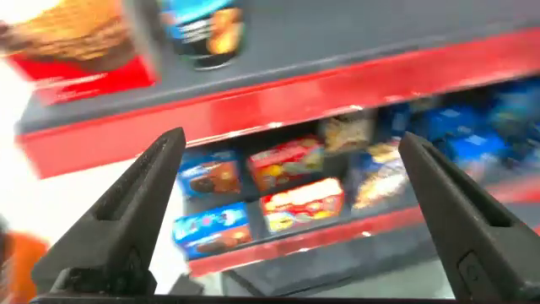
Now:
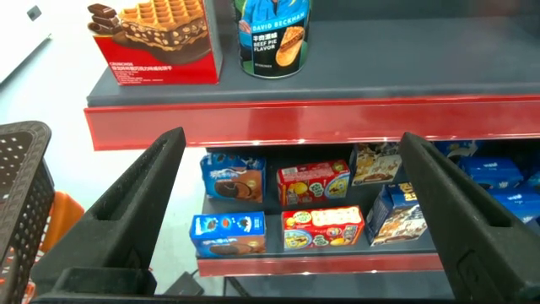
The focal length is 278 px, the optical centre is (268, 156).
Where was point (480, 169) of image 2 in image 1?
[442, 120]
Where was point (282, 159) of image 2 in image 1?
[250, 146]
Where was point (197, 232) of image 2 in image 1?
[180, 236]
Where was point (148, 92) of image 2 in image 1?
[84, 106]
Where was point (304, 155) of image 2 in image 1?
[271, 138]
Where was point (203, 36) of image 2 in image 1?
[127, 36]
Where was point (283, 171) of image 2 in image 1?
[252, 157]
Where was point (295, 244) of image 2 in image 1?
[281, 226]
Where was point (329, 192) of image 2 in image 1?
[305, 168]
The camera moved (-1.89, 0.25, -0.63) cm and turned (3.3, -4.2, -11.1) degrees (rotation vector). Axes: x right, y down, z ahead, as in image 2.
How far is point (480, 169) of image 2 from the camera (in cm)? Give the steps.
Match in image 1: (442, 120)
Lens distortion: small
Corrected for the turn = (442, 120) rotated by (-3.3, 4.2, 11.1) degrees = (474, 172)
Parallax in x = 474 - 480 = -6 px, too small to triangulate
Depth by eye ≈ 52.1 cm
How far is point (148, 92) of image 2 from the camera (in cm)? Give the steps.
Match in image 1: (84, 106)
Lens distortion: small
Corrected for the turn = (84, 106) rotated by (-3.3, 4.2, 11.1) degrees = (124, 93)
Parallax in x = 124 - 148 = -24 px
Pixels from centre = 124 - 268 = -144 px
Depth = (focal length × move right - pixels from centre × move ahead) / parallax = (278 × (-1.89) - (-144) × (-0.63)) / (-24) = (-525.42 - 90.72) / (-24) = -616.14 / (-24) = 25.7 cm
